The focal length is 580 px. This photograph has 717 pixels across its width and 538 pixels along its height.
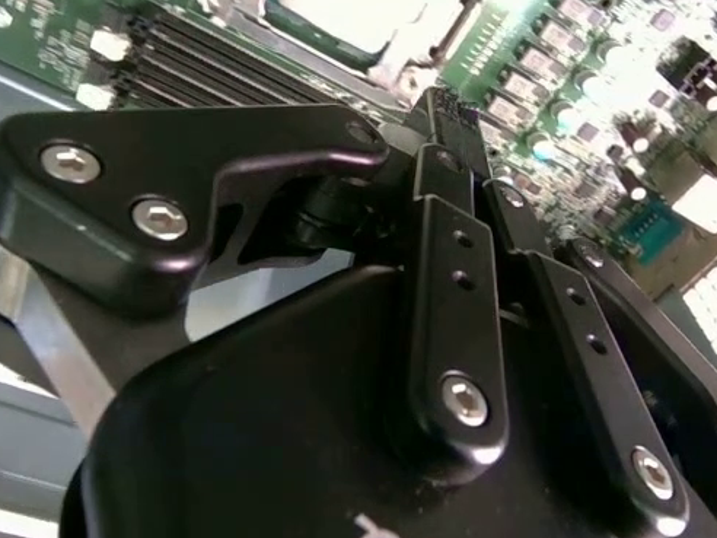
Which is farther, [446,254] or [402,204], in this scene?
[402,204]

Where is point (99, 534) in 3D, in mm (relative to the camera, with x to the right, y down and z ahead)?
(-23, 23, 53)

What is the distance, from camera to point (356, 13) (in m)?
0.188

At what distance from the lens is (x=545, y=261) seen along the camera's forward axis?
0.356 ft

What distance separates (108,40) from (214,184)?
13.3 centimetres

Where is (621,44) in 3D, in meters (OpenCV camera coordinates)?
(0.093, -0.080, 0.195)

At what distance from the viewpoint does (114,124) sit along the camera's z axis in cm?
8.6

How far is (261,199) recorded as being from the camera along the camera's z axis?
10.1cm

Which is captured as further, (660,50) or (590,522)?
(660,50)

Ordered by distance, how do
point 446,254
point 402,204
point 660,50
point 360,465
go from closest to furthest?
point 360,465, point 446,254, point 402,204, point 660,50

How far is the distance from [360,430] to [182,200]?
39mm

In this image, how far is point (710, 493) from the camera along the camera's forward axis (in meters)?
0.090

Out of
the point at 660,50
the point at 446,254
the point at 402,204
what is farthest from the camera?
the point at 660,50

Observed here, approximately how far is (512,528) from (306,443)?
26 millimetres

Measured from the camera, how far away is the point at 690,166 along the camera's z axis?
20.6 cm

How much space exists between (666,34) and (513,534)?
195mm

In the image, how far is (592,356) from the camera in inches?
3.50

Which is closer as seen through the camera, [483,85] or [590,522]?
[590,522]

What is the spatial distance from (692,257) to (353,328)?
0.195m

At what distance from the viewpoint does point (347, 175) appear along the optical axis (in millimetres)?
113

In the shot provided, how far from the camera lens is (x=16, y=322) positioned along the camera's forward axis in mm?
82

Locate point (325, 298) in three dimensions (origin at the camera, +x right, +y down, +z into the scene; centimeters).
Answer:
(-0.5, 0.4, 8.5)

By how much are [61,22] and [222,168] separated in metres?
0.157
